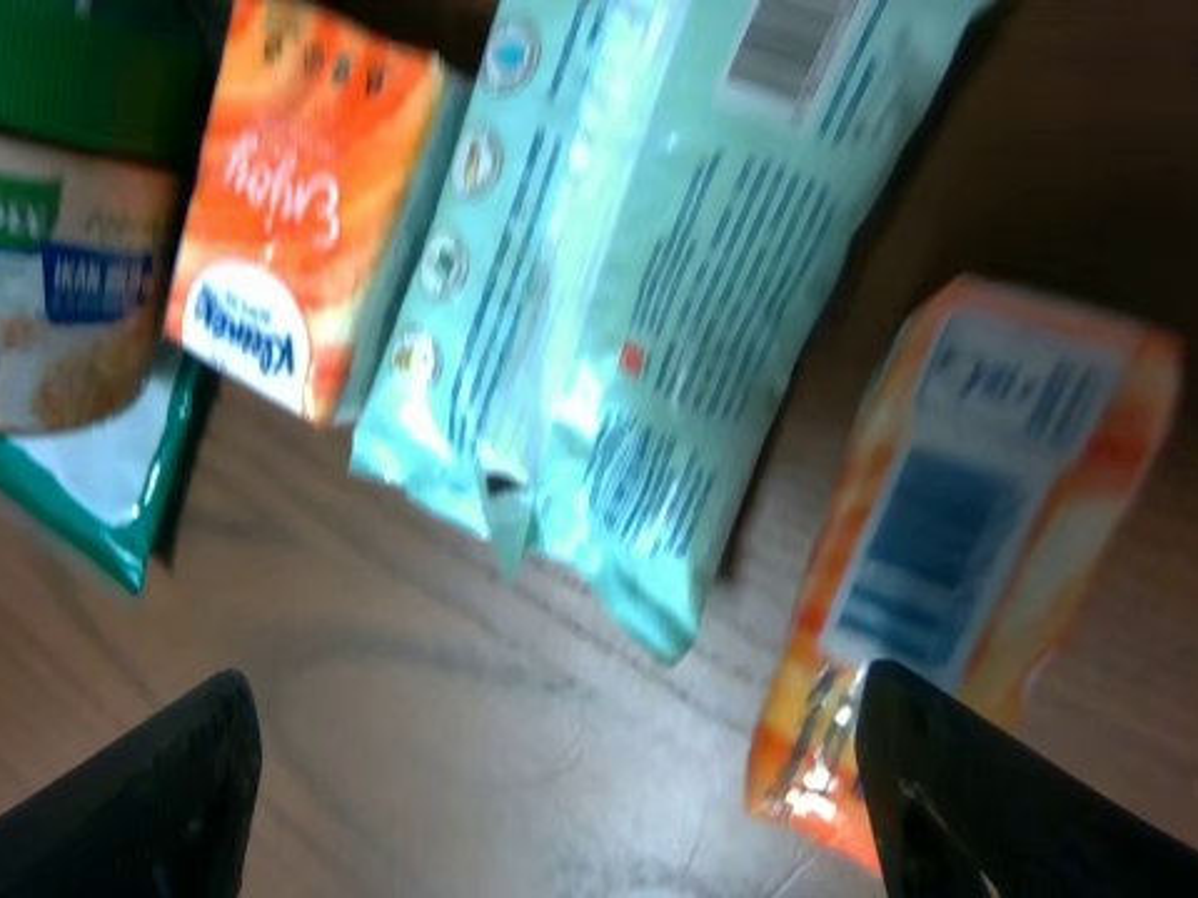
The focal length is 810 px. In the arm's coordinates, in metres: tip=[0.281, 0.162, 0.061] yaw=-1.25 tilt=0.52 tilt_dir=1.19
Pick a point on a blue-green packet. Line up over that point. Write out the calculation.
Blue-green packet: pixel (687, 125)
Going straight down, the gripper lands at: (673, 607)
Error right in the image ≈ 0.003 m
Error up in the image ≈ 0.082 m
Image right, in the arm's axes = (cos(yaw), sin(yaw)) = (cos(-1.25), sin(-1.25)) = (0.315, -0.949)
Image up, in the arm's axes = (-sin(yaw), cos(yaw)) = (0.949, 0.315)
Move = error right · image right + error up · image up = 0.003 · (0.315, -0.949) + 0.082 · (0.949, 0.315) = (0.079, 0.023) m
Target = tip + move = (0.281, 0.162) + (0.079, 0.023) = (0.360, 0.185) m
Distance to move = √(0.079² + 0.023²) = 0.082 m
Already lined up (within 0.02 m)? 0.082 ≥ 0.02, so no
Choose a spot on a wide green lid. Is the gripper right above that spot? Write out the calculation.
Wide green lid: pixel (78, 73)
Going straight down, the gripper lands at: (673, 607)
Error right in the image ≈ -0.105 m
Error up in the image ≈ 0.097 m
Image right, in the arm's axes = (cos(yaw), sin(yaw)) = (cos(-1.25), sin(-1.25)) = (0.315, -0.949)
Image up, in the arm's axes = (-sin(yaw), cos(yaw)) = (0.949, 0.315)
Move = error right · image right + error up · image up = -0.105 · (0.315, -0.949) + 0.097 · (0.949, 0.315) = (0.059, 0.130) m
Target = tip + move = (0.281, 0.162) + (0.059, 0.130) = (0.340, 0.292) m
Distance to move = √(0.059² + 0.130²) = 0.143 m
Lined up (within 0.02 m)? 0.143 ≥ 0.02, so no
